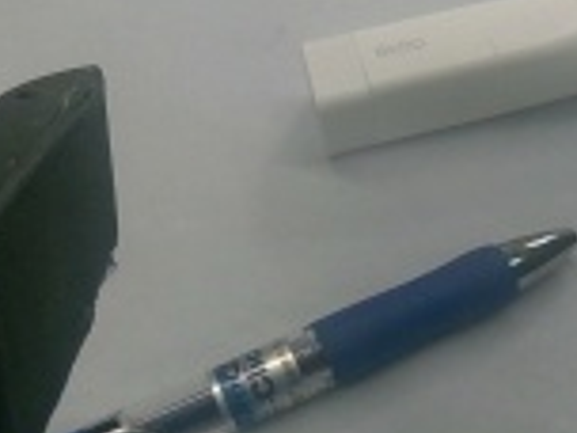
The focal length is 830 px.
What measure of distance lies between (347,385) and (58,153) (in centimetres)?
8.5

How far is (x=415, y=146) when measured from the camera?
0.180 meters

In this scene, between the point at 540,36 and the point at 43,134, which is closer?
the point at 43,134

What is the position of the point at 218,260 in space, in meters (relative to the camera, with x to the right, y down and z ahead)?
(-0.014, 0.009, 0.172)

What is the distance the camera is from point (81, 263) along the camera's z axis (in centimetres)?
9.2

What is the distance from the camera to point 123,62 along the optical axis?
0.204 metres

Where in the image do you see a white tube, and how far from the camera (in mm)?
[518, 51], 166 mm

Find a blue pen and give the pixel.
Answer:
(320, 362)

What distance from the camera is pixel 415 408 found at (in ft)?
0.494

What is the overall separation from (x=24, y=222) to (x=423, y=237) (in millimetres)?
104

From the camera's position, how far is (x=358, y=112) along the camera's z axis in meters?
0.169

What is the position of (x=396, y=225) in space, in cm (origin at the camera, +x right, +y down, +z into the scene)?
(2.2, 0.2, 17.1)

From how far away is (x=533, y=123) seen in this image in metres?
0.180

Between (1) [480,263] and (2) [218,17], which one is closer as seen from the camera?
(1) [480,263]

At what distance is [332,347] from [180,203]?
5.1 cm

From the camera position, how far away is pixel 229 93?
0.194 m

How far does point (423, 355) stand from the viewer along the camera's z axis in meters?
0.156

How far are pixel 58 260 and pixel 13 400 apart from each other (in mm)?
15

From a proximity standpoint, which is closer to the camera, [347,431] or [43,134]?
[43,134]
